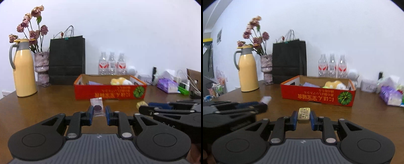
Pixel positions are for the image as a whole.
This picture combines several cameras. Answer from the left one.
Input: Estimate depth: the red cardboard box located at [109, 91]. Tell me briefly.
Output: Estimated at 40 centimeters.
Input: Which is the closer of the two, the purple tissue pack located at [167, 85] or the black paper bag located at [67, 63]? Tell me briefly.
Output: the purple tissue pack
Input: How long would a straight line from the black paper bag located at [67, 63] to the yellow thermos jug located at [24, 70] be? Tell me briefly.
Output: roughly 29 centimeters
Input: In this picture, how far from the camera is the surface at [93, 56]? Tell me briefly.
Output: Roughly 69 centimeters.
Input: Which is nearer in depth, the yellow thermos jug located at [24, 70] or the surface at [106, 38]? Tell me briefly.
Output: That would be the yellow thermos jug located at [24, 70].
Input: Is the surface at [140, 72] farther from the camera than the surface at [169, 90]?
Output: yep
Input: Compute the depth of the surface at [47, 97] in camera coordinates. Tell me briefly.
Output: 41 centimeters from the camera.
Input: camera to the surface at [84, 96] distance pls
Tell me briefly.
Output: It's about 40 centimeters away.
